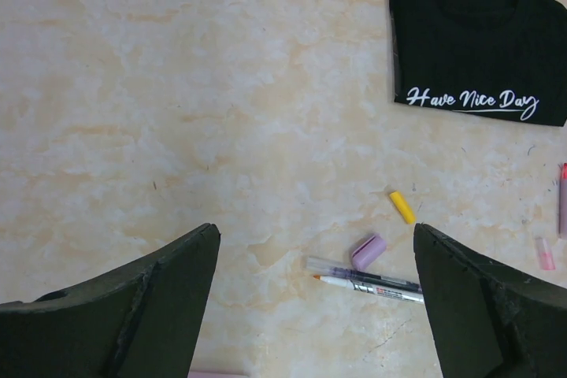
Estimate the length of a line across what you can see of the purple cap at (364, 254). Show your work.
Real span ≈ 4.3 cm
Edges: (353, 266), (381, 238)
Span in pixels = sqrt((381 - 353)^2 + (266 - 238)^2) = 40 px
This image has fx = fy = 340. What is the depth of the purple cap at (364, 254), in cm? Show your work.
Depth = focal length * real span / span in pixels = 340 * 4.3 / 40 = 36.5 cm
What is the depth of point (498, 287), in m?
0.083
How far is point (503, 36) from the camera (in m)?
0.456
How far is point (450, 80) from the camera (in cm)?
42.5
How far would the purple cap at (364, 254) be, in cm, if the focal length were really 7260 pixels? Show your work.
Depth = focal length * real span / span in pixels = 7260 * 4.3 / 40 = 780.5 cm
